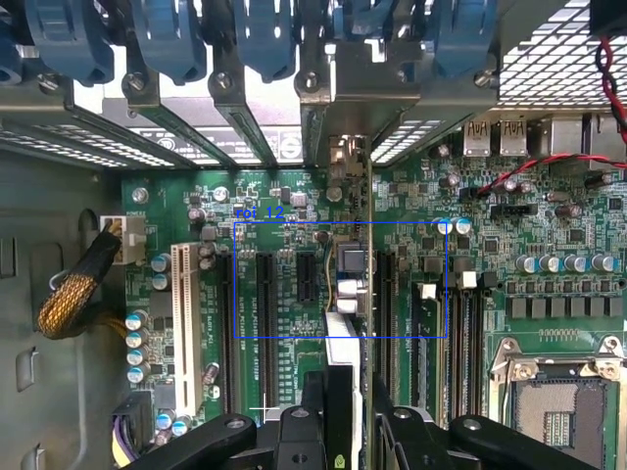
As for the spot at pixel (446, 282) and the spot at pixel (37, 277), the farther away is the spot at pixel (446, 282).
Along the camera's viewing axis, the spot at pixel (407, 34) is 87 mm out.
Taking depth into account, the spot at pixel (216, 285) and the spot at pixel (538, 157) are 173 mm apart.
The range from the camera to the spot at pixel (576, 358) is 205 mm.
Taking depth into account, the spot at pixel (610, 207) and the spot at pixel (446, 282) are 103 mm apart.
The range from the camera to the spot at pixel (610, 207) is 203 mm.
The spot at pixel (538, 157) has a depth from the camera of 184 mm.
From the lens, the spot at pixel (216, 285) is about 202 mm away.
